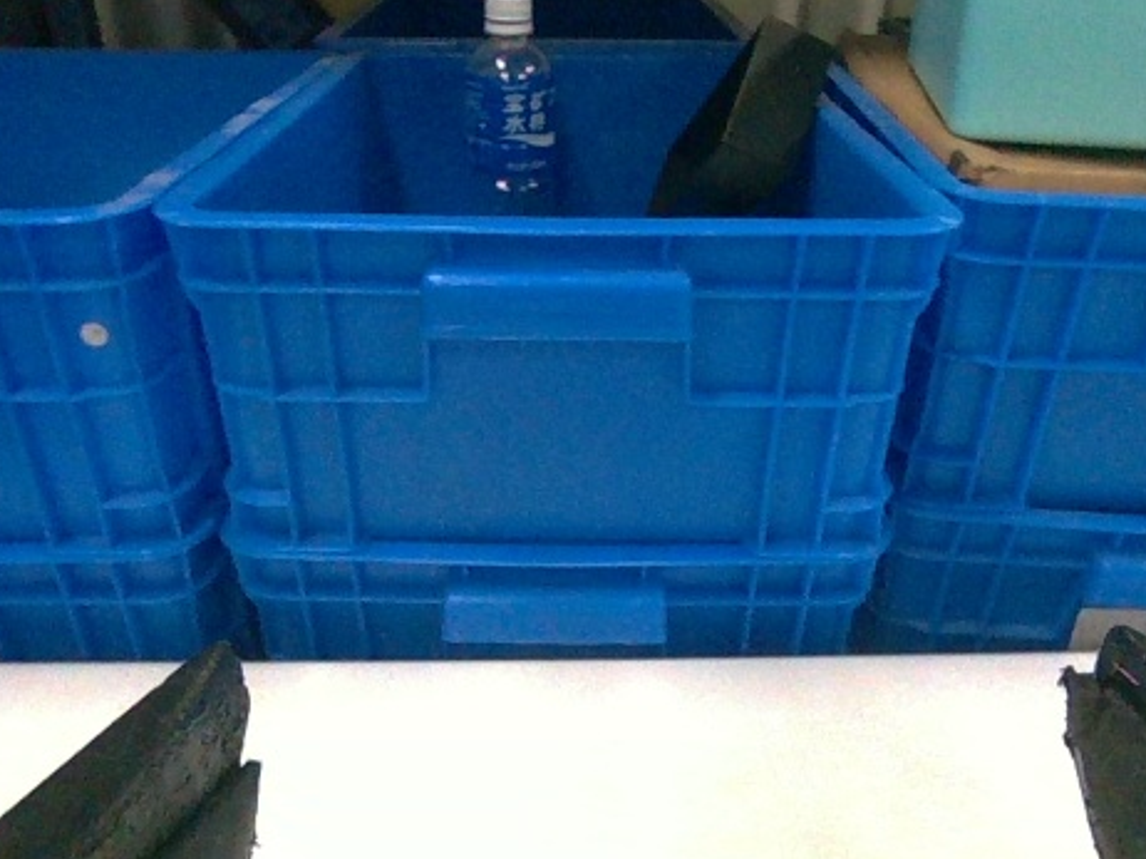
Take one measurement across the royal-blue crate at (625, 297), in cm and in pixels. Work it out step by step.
Actual size ≈ 28.8 cm
Edges: (192, 297), (926, 297)
Apparent size = 926 - 192 = 734 px
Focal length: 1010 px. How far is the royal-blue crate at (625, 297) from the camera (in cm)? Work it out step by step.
Depth = focal length * actual size / apparent size = 1010 * 28.8 / 734 = 39.6 cm
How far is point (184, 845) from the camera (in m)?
0.09
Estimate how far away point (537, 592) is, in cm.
45.7
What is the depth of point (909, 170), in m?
0.45
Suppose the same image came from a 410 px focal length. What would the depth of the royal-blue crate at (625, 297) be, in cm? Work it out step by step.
Depth = focal length * actual size / apparent size = 410 * 28.8 / 734 = 16.1 cm
